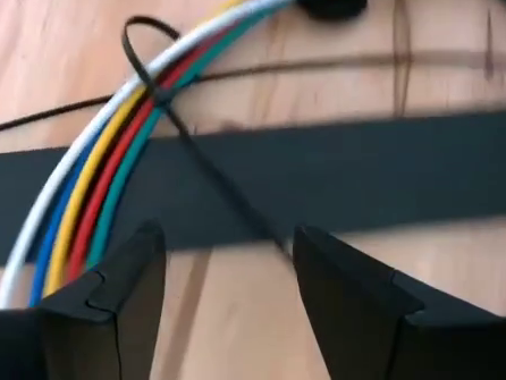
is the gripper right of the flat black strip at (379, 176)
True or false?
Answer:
False
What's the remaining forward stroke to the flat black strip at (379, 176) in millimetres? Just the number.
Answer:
55
